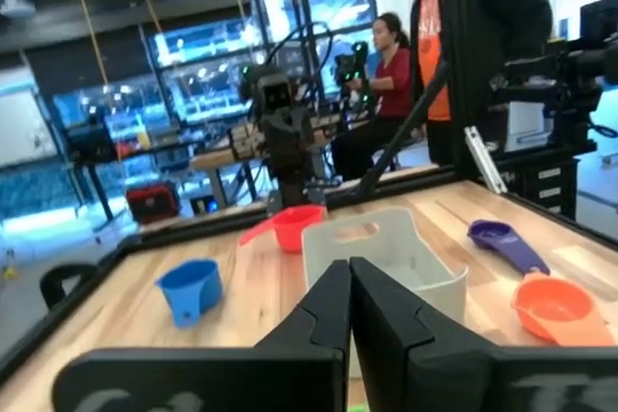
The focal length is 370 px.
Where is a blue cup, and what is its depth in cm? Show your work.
Location: (200, 296)
Opposite edges: (169, 303), (220, 280)
Span in pixels = √((220 - 169)² + (303 - 280)²) = 56 px
Physical span ≈ 7.0 cm
Distance = focal length × physical span / span in pixels = 370 × 7.0 / 56 = 46.2 cm
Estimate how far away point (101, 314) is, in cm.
52.9
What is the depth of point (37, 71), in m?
3.83
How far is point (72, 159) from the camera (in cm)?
385.2
